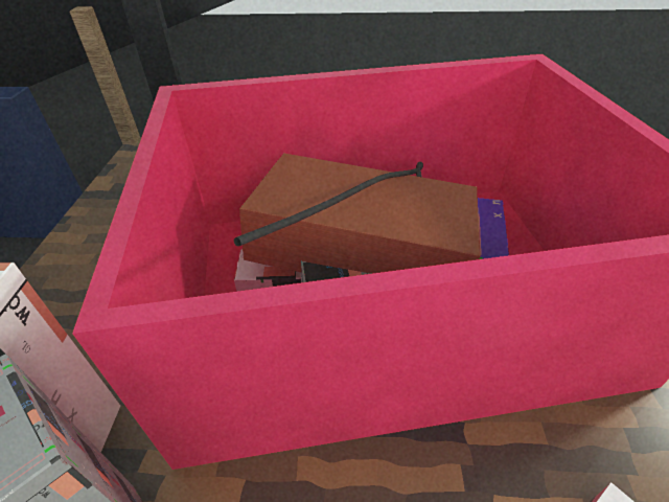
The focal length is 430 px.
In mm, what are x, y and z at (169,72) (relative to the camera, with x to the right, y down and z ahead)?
(-915, -991, 2395)

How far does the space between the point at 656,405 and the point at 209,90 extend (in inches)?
18.97

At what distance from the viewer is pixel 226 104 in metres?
0.43

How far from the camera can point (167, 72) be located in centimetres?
239.6

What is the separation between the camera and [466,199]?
1.300 feet

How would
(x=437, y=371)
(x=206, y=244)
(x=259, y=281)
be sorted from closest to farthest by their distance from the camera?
(x=437, y=371), (x=259, y=281), (x=206, y=244)

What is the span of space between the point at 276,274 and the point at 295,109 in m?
0.17

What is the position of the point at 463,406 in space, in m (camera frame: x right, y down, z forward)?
(0.098, 0.118, 0.327)

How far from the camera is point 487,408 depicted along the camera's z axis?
336 mm

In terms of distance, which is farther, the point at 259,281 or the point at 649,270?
the point at 259,281

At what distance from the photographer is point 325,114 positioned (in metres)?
0.46

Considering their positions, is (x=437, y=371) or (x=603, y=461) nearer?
(x=437, y=371)

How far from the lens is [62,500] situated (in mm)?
174

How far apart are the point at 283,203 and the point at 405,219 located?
104 millimetres

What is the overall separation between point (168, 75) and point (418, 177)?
2.40 meters

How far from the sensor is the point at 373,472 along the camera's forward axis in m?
0.32

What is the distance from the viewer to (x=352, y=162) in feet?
1.65
